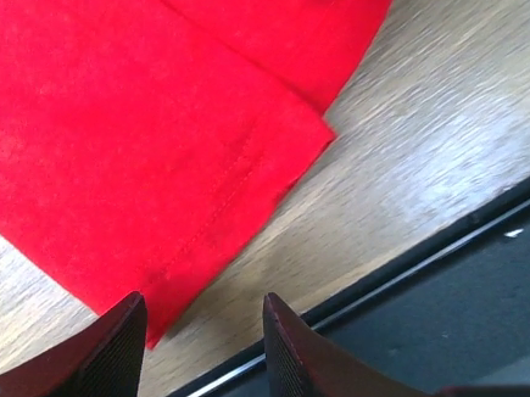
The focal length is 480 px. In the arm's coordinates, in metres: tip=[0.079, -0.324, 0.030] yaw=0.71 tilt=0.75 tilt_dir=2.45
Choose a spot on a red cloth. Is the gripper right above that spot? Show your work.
Red cloth: at (118, 102)
Where the gripper would land: (212, 291)
Error right in the image ≈ -0.030 m
Error up in the image ≈ 0.065 m
Image right, in the arm's axes = (cos(yaw), sin(yaw)) = (cos(0.71), sin(0.71)) = (0.758, 0.652)
Image up, in the arm's axes = (-sin(yaw), cos(yaw)) = (-0.652, 0.758)
Move = error right * image right + error up * image up = -0.030 * (0.758, 0.652) + 0.065 * (-0.652, 0.758) = (-0.065, 0.030) m
Goal = tip + move = (0.079, -0.324) + (-0.065, 0.030) = (0.014, -0.294) m
Distance to move = sqrt((-0.065)^2 + 0.030^2) = 0.072 m
Lined up (within 0.02 m)? 0.072 >= 0.02, so no
